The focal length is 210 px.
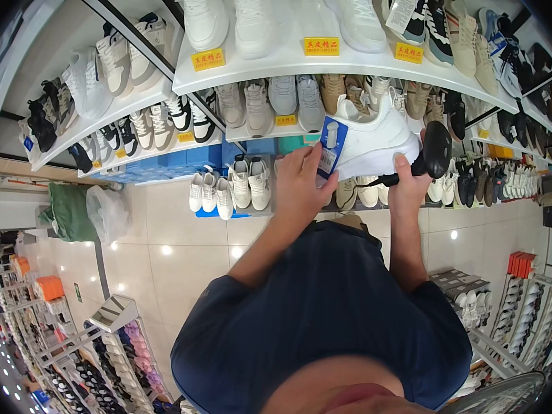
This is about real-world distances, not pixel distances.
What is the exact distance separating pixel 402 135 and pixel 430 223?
167.0 centimetres

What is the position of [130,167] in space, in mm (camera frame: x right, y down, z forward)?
(-922, -254, 1100)

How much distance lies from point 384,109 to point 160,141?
2.742 ft

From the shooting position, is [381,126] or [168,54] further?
[168,54]

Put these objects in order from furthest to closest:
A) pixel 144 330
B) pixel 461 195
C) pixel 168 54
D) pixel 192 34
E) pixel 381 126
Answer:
pixel 144 330
pixel 461 195
pixel 168 54
pixel 192 34
pixel 381 126

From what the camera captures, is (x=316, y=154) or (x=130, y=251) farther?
(x=130, y=251)

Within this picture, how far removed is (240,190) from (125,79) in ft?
2.41

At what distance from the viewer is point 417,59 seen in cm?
32.8

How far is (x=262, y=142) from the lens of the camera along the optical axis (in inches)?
44.59

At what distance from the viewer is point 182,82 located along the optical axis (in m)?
0.40

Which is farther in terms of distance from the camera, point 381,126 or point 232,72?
point 232,72

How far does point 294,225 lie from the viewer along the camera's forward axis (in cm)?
34.8

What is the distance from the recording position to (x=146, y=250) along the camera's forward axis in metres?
1.64

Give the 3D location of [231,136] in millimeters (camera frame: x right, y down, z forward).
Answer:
(-176, -281, 798)

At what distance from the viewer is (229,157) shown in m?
1.38

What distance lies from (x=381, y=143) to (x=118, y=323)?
8.192 ft

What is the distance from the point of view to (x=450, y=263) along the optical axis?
140.0 centimetres

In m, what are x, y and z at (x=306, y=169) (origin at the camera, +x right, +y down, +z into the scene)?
(0.047, -0.058, 0.323)

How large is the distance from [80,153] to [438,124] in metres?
1.44

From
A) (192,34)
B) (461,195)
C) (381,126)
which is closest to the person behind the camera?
(381,126)

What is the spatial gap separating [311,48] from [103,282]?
2.80m

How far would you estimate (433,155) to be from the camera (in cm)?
24.6

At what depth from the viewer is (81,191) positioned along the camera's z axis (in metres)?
1.37
